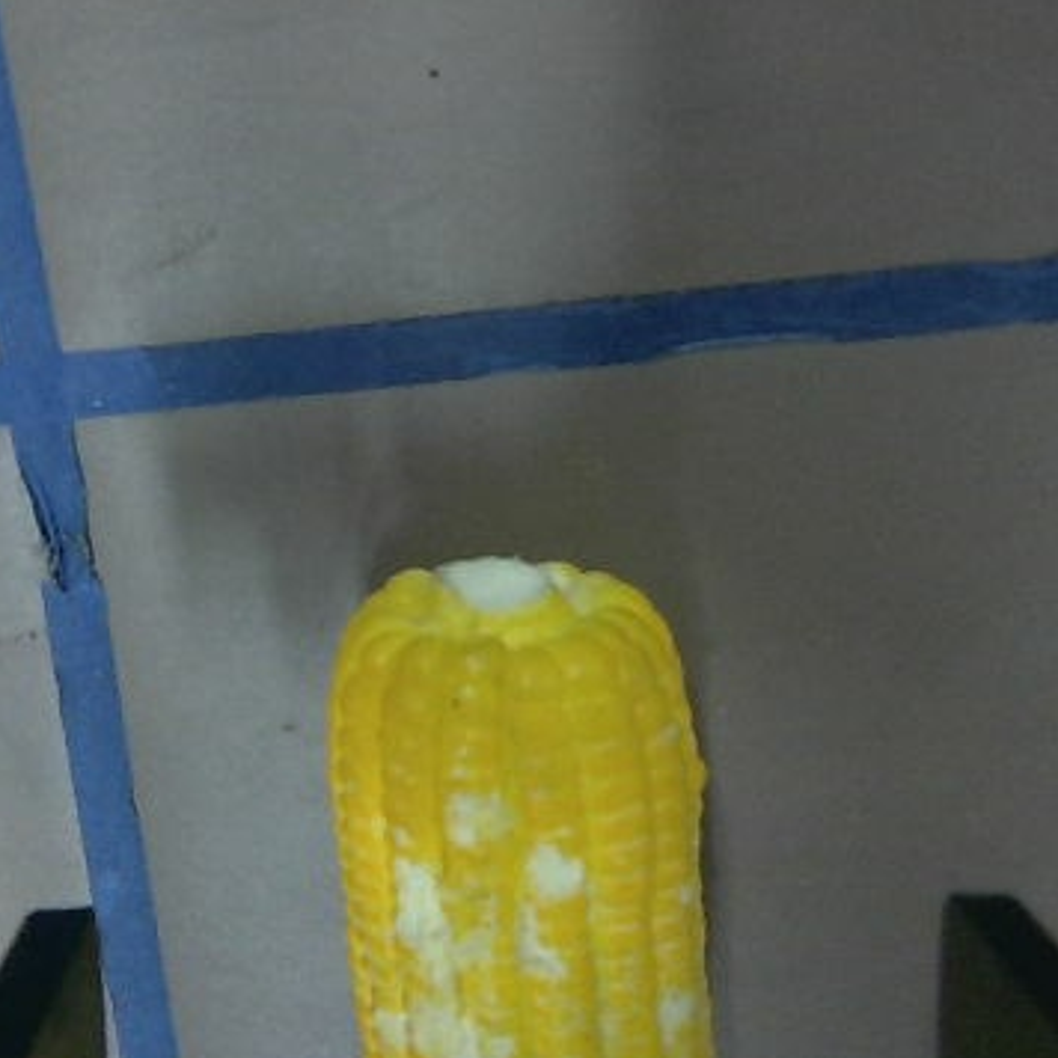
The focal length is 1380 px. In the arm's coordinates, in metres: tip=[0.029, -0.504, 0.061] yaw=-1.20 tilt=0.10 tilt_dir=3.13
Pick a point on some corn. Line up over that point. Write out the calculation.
Corn: at (518, 777)
Going straight down, the gripper lands at: (507, 888)
Offset right in the image ≈ 0.002 m
Offset up in the image ≈ 0.014 m
Image right, in the arm's axes = (cos(yaw), sin(yaw)) = (cos(-1.20), sin(-1.20)) = (0.362, -0.932)
Image up, in the arm's axes = (-sin(yaw), cos(yaw)) = (0.932, 0.362)
Move = offset right × image right + offset up × image up = 0.002 × (0.362, -0.932) + 0.014 × (0.932, 0.362) = (0.014, 0.003) m
New position = tip + move = (0.029, -0.504) + (0.014, 0.003) = (0.043, -0.501) m
Length of the move = √(0.014² + 0.003²) = 0.014 m
Lined up to begin with (within 0.02 m)? 0.014 < 0.02, so yes
